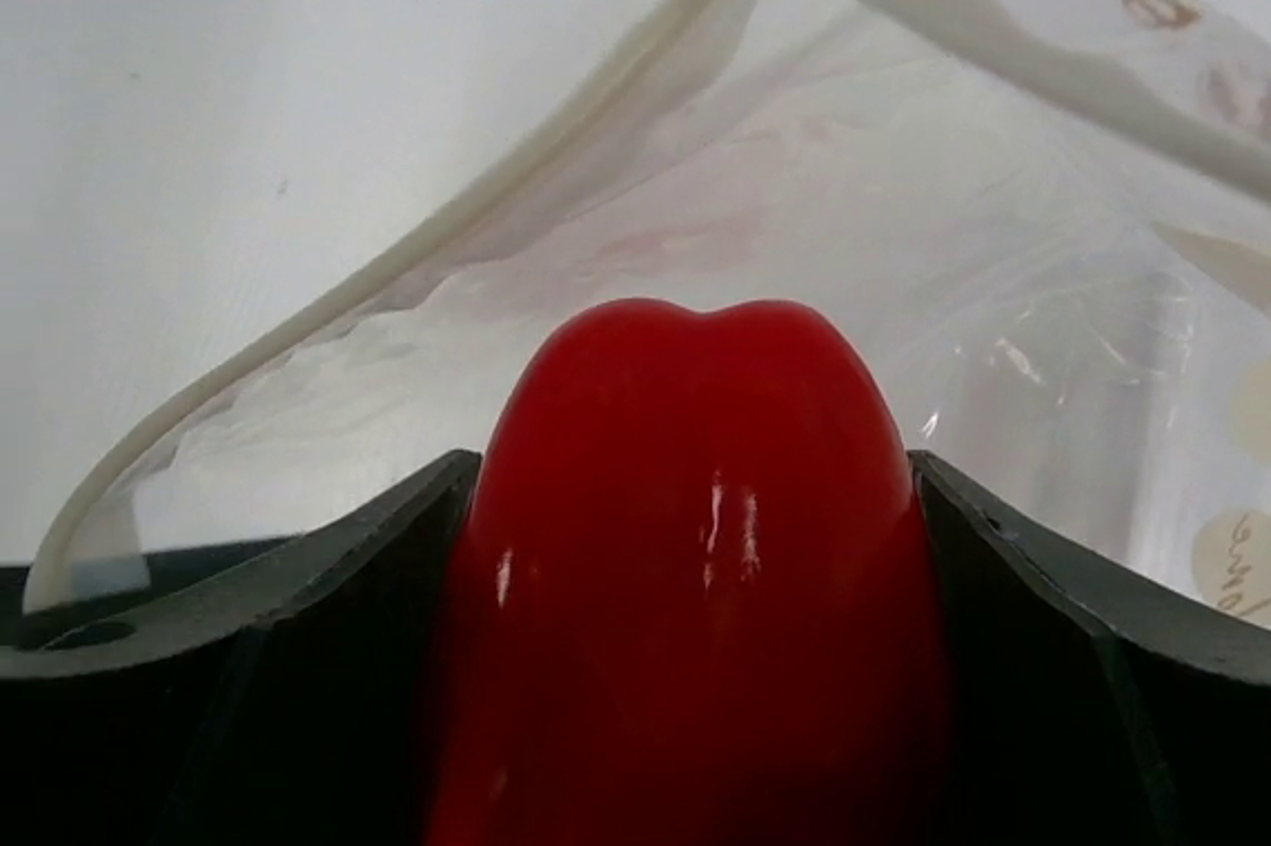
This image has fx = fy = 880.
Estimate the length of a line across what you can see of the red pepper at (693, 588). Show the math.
True size ≈ 6.3 cm
Endpoints: (448, 588), (931, 588)
Size in the image = 931 - 448 = 483 px
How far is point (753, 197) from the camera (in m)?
0.301
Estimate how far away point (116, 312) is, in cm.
34.0
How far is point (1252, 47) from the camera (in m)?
0.281
